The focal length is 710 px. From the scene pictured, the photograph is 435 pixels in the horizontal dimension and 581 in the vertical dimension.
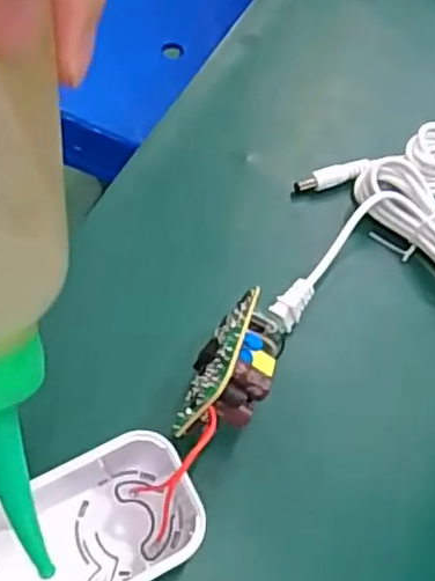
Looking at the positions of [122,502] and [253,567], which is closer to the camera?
[122,502]

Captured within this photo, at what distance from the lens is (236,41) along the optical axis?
386 mm

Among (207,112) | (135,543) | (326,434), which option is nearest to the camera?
(135,543)

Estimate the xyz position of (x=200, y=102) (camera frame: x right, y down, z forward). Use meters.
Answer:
(-0.008, -0.095, 0.359)

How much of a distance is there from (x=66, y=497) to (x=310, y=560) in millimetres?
118

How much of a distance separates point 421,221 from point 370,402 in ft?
0.284

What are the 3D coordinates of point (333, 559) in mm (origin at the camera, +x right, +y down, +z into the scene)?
(51, 118, 310)

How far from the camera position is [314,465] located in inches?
12.36

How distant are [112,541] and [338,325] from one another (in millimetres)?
131

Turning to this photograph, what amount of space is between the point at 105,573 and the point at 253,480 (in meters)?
0.088

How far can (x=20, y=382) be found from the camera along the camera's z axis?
6.88 inches

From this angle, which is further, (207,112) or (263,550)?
(207,112)

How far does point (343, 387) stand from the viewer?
31.4 cm

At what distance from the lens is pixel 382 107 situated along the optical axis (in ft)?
1.316

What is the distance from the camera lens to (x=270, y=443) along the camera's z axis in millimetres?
315

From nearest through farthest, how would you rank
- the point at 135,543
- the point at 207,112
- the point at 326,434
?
1. the point at 135,543
2. the point at 326,434
3. the point at 207,112

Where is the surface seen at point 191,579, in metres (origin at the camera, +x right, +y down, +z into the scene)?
(-0.011, 0.128, 0.320)

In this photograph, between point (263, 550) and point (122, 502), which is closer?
point (122, 502)

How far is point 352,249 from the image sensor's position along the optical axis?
0.330 meters

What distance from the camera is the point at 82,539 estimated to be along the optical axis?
0.255 metres

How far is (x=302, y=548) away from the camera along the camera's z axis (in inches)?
12.35

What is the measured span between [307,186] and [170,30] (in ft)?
2.198

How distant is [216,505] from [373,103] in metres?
0.234
